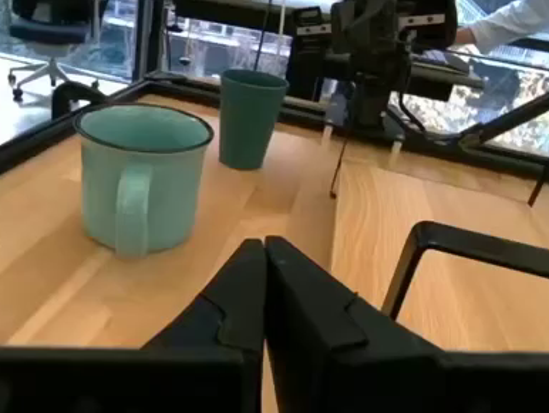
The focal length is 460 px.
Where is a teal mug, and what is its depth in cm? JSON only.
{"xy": [124, 211], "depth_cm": 32.0}
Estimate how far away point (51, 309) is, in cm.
31.2
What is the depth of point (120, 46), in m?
2.970
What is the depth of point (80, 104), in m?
0.663
